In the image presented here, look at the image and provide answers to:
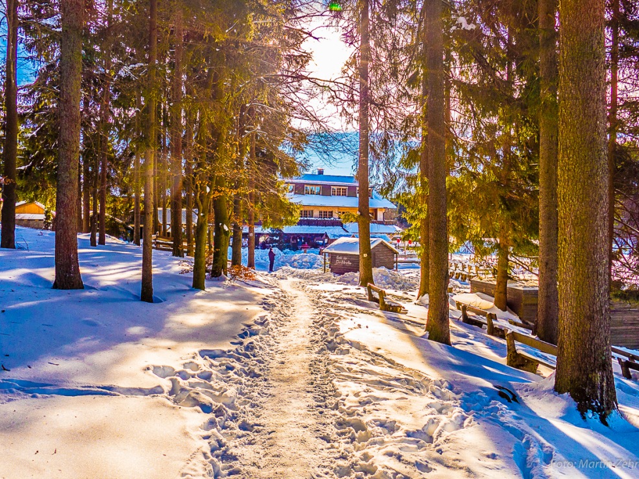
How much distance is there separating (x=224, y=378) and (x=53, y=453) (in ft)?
8.31

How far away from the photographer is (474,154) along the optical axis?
41.2 ft

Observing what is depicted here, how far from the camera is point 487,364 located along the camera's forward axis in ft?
23.0

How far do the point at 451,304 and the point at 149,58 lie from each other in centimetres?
1530

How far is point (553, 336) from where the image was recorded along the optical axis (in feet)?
30.2

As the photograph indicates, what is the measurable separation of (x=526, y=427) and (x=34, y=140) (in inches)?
960

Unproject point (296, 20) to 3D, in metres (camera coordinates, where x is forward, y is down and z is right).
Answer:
(11.08, -6.64, -0.73)

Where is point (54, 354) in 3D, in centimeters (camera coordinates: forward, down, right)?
(482, 156, -359)

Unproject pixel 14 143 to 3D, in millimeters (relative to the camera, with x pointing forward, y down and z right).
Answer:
(12664, -3439, -10919)

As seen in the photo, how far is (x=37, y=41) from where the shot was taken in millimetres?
8929

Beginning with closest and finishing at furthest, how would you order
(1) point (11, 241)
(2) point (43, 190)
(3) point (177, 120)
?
(3) point (177, 120) < (1) point (11, 241) < (2) point (43, 190)

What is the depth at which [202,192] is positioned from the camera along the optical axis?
11.1 m

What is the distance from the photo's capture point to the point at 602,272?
199 inches

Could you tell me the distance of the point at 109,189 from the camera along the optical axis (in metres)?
25.5

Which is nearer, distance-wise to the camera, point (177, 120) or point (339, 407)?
point (339, 407)

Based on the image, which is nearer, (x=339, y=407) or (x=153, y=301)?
(x=339, y=407)

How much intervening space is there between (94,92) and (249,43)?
10837 mm

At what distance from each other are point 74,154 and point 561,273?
958 cm

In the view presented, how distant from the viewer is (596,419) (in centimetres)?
483

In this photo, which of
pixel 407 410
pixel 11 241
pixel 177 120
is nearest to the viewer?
pixel 407 410

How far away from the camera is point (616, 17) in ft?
32.7

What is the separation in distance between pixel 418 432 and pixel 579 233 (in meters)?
3.44

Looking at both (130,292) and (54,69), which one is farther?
(54,69)
